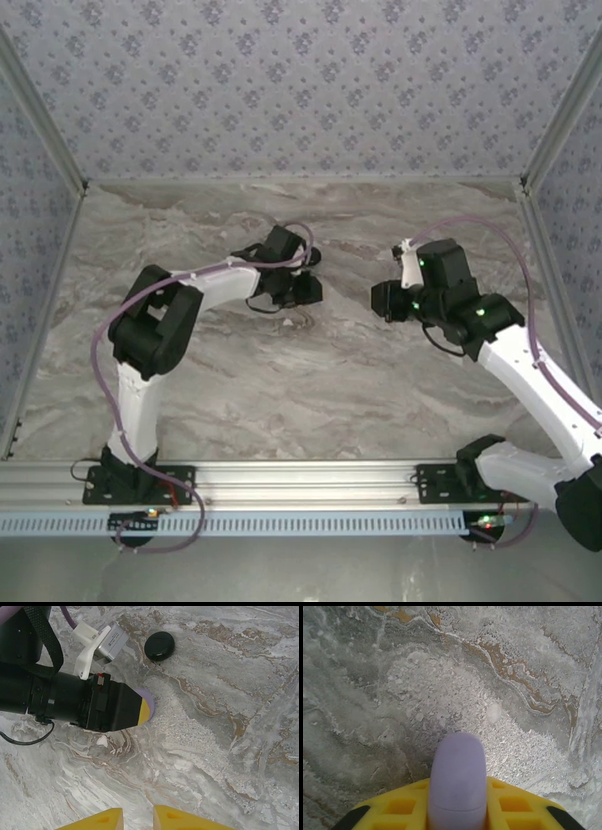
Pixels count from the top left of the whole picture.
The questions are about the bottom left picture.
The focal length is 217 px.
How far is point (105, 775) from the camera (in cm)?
32.9
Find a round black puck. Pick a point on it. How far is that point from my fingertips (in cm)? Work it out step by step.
Where the fingertips would meet: at (137, 816), depth ≈ 9.3 cm
Round black puck: at (159, 645), depth ≈ 33.6 cm
Forward = object depth − fingertip depth = 33.6 − 9.3 = 24.3 cm
Right of the fingertips ≈ 3.6 cm
Down from the fingertips ≈ -17.2 cm
Distance = √(forward² + right² + down²) = √(24.3² + 3.6² + (-17.2)²) = 30.0 cm
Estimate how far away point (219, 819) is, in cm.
25.4
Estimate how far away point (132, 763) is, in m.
0.317
